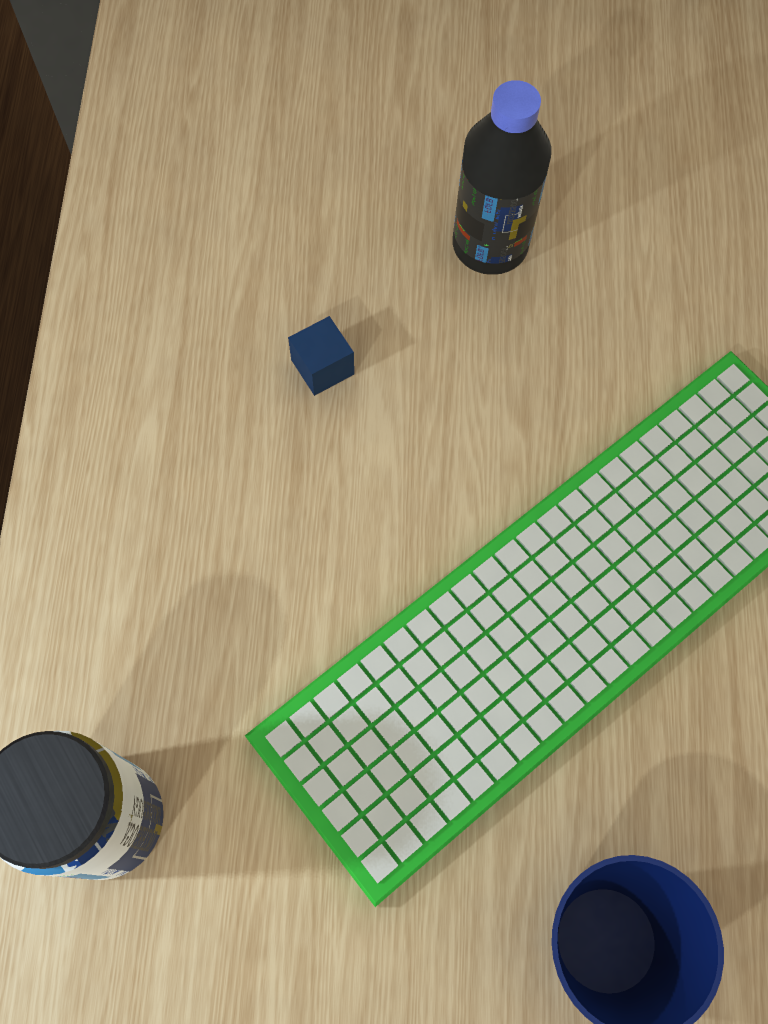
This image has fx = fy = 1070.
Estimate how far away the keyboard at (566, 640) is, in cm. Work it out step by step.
Actual size ~ 12.9 cm
Edge pixels: (489, 543), (613, 700)
Size in pixels = sqrt((613 - 489)**2 + (700 - 543)**2) = 200 px
Depth = focal length * actual size / size in pixels = 1070 * 12.9 / 200 = 69.0 cm
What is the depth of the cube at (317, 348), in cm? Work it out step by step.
Actual size ~ 4.5 cm
Edge pixels: (307, 328), (337, 383)
Size in pixels = sqrt((337 - 307)**2 + (383 - 328)**2) = 63 px
Depth = focal length * actual size / size in pixels = 1070 * 4.5 / 63 = 76.4 cm
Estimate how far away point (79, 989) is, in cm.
62.7
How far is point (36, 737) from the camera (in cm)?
53.8
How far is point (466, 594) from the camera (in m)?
0.70
